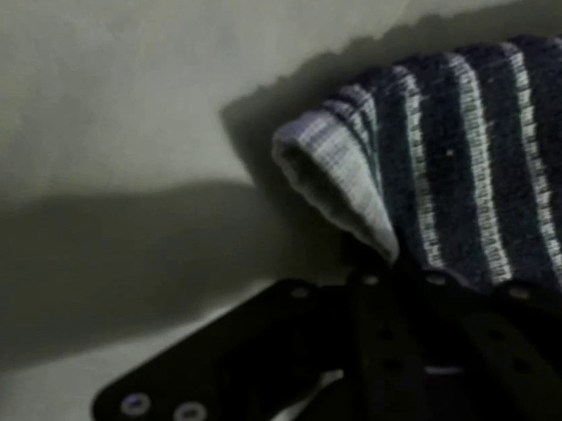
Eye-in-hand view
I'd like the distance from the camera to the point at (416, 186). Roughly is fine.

0.16 m

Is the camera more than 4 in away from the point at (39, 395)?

Yes

